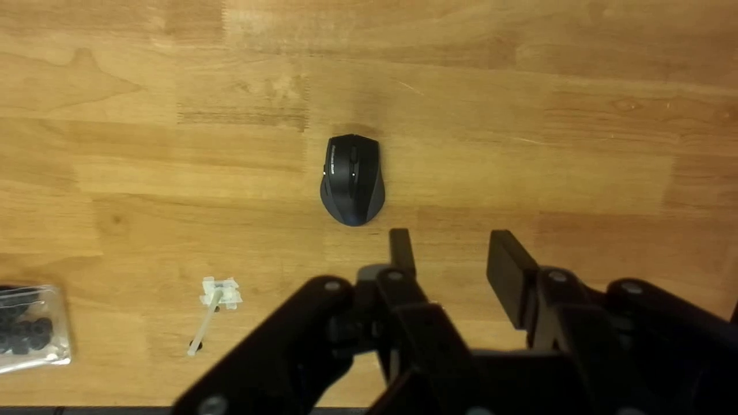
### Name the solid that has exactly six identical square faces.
A cube has exactly six identical square faces.

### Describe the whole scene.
A black gripper reaches in from the bottom of the view over a wooden surface with visible grain. A black computer mouse lies on the wood ahead of it. Toward the lower left are a thin pale stick-like item with whitish tape-like pieces at one end, and a clear plastic package holding dark items.

### i need the depth for point (413, 204)
I need it in mm. Digits only.
489

### Judge whether point (368, 301) lies more than 200 mm away from the camera.
No

### Can you tell me whether point (358, 295) or the desk located at (606, 178) is closer to the camera?
point (358, 295)

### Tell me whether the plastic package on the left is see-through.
Yes, it is.

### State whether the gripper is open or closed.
It's open.

